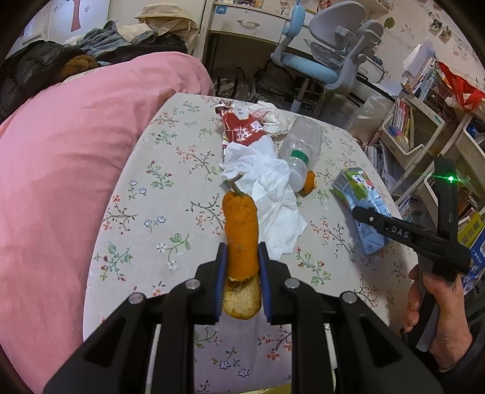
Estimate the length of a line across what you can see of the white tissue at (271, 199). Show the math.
True size ≈ 14.4 cm
Opposite edges: (239, 143), (296, 241)
Apparent size = √((296 - 239)² + (241 - 143)²) = 113 px
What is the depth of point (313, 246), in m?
0.207
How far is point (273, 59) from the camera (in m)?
0.715
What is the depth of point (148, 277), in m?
0.144
